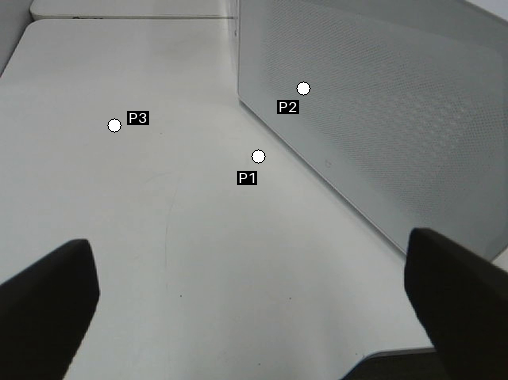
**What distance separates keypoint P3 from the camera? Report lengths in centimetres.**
Approx. 46.5cm.

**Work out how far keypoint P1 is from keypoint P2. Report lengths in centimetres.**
Approx. 8.9cm.

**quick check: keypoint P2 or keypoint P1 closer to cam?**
Keypoint P2.

